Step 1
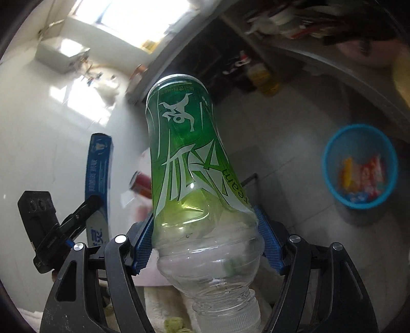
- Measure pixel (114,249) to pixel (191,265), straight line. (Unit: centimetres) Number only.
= 4.2
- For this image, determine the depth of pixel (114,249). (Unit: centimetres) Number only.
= 6.2
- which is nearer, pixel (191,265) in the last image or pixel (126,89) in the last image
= pixel (191,265) in the last image
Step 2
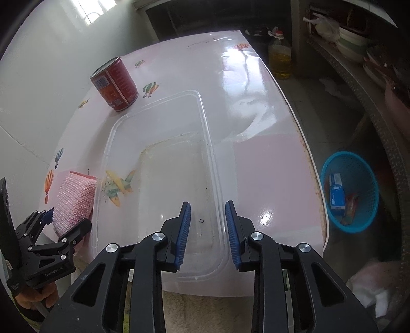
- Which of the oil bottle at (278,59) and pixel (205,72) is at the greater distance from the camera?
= oil bottle at (278,59)
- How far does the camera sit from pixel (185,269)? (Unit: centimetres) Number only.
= 11.3
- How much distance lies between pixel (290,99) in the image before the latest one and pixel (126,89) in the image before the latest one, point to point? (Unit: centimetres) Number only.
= 125.4
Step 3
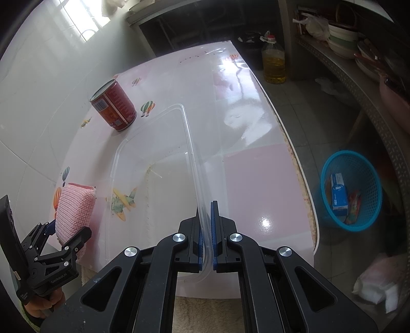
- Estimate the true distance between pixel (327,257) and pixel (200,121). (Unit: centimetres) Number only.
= 57.4
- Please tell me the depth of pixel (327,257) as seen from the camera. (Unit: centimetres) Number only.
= 35.5
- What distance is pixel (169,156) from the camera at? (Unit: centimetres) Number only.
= 19.0
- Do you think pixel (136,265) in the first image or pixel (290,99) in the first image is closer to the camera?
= pixel (136,265) in the first image
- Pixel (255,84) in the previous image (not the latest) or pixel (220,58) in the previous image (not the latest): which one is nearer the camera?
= pixel (255,84) in the previous image (not the latest)
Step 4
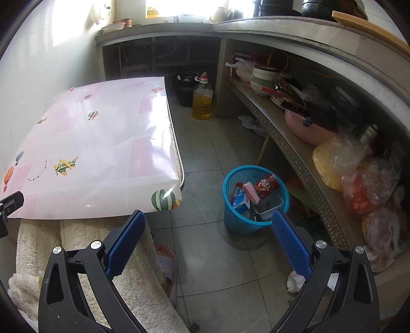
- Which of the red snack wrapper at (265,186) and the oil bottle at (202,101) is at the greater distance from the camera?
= oil bottle
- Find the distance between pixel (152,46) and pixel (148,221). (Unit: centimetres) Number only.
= 148.5
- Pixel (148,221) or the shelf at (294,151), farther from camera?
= pixel (148,221)
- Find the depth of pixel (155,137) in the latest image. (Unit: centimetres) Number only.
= 27.2
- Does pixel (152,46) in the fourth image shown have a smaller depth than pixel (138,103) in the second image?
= No.
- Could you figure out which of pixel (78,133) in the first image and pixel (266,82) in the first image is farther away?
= pixel (266,82) in the first image
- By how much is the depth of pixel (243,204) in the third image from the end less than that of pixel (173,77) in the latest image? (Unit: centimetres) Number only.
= 121.6
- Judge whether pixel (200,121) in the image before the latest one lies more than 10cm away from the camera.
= Yes.
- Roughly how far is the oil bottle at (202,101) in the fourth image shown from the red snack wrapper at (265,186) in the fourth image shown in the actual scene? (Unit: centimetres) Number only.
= 85.7
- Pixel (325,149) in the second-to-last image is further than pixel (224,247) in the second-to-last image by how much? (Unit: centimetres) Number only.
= 45.4
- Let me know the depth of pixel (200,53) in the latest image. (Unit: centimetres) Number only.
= 121.5
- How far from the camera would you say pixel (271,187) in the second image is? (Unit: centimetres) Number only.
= 12.4
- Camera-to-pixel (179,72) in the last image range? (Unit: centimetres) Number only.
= 132.4
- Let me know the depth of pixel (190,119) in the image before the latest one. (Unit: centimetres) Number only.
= 21.7
